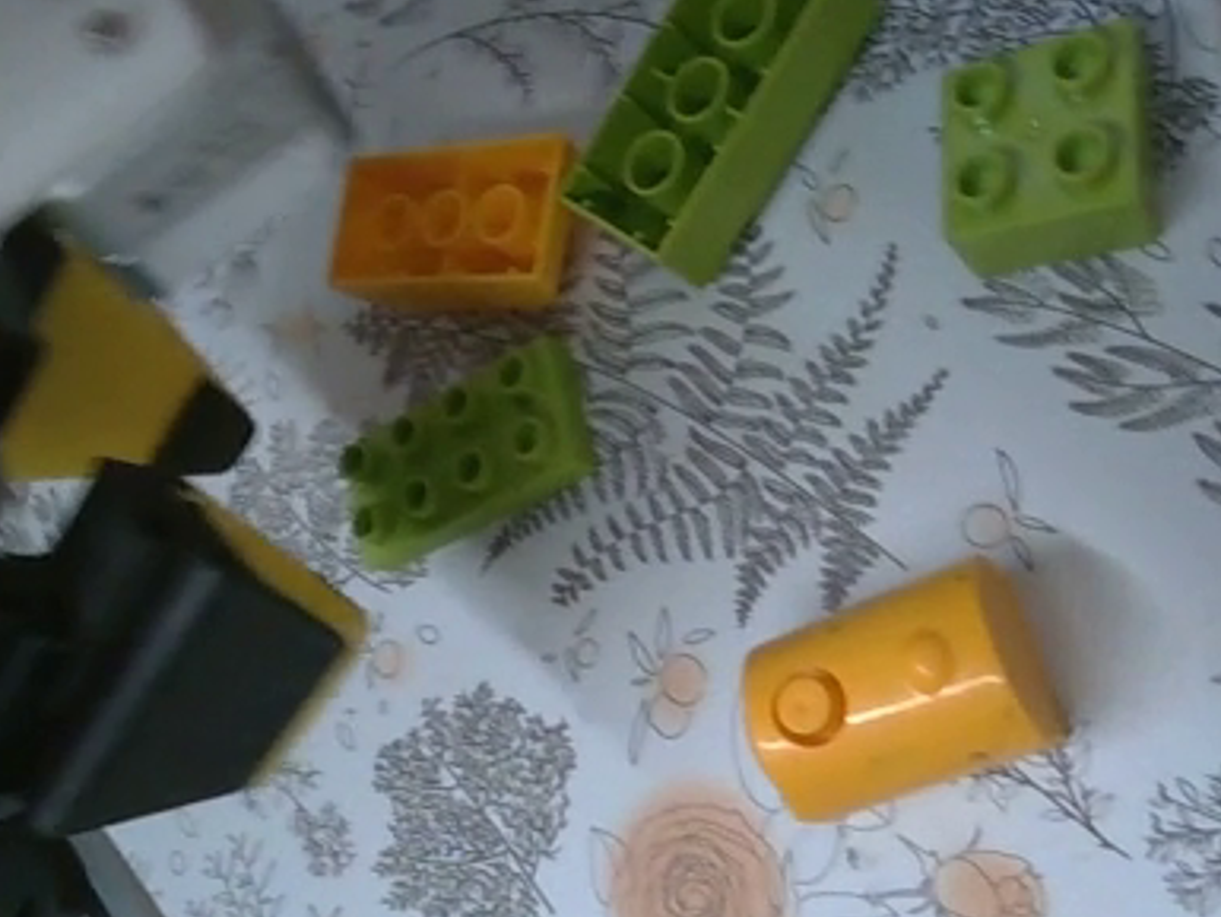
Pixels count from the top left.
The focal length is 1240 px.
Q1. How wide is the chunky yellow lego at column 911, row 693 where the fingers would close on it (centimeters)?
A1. 3.1 cm

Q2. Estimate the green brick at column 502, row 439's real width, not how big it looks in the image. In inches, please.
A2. 1.2 in

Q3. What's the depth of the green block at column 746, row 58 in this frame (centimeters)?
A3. 24.0 cm

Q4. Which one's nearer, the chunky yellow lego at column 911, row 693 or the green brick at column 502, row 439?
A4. the chunky yellow lego

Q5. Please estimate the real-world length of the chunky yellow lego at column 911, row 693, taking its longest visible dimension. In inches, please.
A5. 1.9 in

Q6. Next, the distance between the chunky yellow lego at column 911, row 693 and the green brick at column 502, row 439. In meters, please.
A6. 0.115 m

